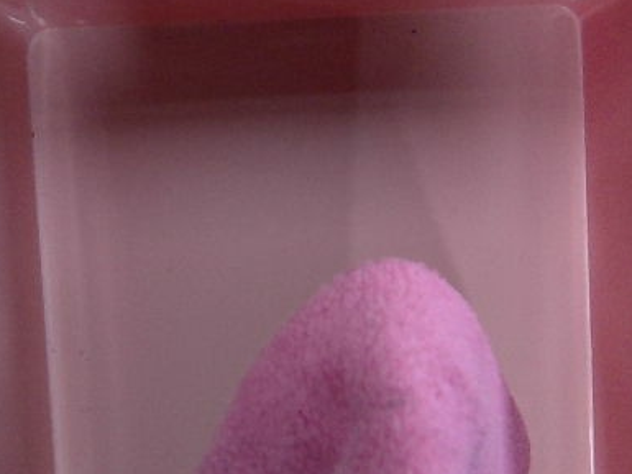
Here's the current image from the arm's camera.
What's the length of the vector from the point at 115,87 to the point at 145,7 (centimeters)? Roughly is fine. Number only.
4
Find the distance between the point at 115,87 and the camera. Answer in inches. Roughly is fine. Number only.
12
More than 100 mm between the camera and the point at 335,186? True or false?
True.
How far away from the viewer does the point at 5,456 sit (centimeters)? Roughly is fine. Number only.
28
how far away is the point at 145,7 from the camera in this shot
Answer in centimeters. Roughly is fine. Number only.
28
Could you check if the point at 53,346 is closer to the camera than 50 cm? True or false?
True.
